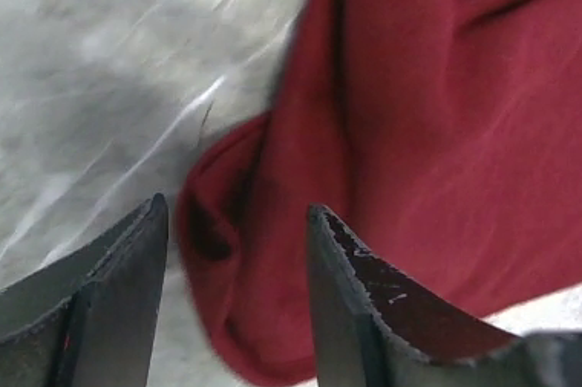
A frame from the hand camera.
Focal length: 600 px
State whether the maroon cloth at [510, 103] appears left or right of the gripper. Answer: right
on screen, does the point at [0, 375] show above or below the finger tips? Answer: below
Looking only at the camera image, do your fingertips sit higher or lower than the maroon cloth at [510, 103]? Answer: lower
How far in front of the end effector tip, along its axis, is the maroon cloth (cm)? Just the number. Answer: 5.4
